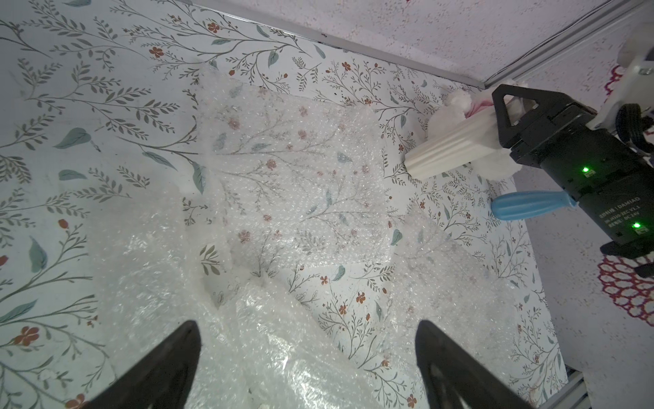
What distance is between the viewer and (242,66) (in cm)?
33.9

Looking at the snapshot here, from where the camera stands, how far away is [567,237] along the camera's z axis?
1.880 ft

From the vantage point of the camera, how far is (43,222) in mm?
222

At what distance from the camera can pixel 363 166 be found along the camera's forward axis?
0.390 m

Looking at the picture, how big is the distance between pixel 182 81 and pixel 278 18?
21.4cm

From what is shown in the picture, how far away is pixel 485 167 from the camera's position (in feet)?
1.328

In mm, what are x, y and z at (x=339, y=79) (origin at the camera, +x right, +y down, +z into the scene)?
(50, -207, 409)

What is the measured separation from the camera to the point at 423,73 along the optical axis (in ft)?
1.720

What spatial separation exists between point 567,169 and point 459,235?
25.1 centimetres

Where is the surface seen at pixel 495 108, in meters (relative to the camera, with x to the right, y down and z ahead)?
(0.237, -0.114, 0.293)

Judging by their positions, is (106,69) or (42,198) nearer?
(42,198)

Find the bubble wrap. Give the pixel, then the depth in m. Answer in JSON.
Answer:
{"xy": [283, 176], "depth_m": 0.331}

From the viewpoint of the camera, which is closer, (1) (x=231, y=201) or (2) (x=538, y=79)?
(1) (x=231, y=201)

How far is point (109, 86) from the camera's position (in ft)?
0.873

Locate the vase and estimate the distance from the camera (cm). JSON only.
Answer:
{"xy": [456, 148], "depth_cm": 35.1}

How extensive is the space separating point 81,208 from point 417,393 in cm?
49.5

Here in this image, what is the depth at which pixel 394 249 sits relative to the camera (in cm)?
38.4

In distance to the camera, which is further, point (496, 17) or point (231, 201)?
point (496, 17)

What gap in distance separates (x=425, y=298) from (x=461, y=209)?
215mm
